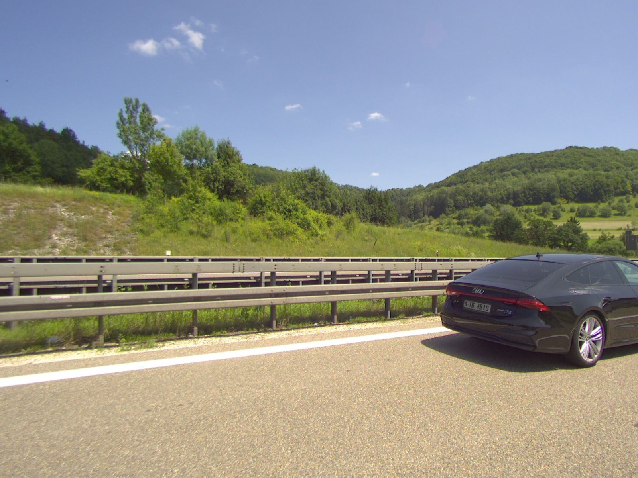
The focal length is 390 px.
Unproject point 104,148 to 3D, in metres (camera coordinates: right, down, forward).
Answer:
(-27.12, -11.04, 51.88)

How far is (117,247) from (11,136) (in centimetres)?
5673

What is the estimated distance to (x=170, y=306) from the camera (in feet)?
20.1

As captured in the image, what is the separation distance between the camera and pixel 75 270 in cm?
581

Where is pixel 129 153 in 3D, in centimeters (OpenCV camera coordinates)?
(-2351, -1032, 5077)

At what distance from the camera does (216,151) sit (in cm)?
5217

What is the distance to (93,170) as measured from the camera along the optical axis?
161 feet

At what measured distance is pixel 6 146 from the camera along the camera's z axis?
6677cm

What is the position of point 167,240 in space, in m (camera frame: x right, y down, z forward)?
(-10.61, 0.13, 28.39)

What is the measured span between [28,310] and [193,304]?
2.03 meters

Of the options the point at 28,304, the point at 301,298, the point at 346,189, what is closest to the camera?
the point at 28,304

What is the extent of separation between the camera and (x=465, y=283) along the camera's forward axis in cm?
493

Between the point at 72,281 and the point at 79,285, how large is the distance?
265mm

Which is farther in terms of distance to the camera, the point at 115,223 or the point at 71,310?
the point at 115,223

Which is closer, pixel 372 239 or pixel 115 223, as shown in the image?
pixel 115 223

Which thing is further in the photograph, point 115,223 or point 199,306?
point 115,223

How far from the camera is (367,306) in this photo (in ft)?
28.7

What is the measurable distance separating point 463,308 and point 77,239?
27.7 meters

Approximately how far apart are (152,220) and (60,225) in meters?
5.69

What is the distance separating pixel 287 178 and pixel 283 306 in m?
56.8

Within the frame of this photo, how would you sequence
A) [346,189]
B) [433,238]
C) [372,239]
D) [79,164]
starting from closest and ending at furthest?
[372,239], [433,238], [79,164], [346,189]

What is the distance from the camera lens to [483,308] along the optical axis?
4.75 meters

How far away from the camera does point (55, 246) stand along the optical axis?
2529cm
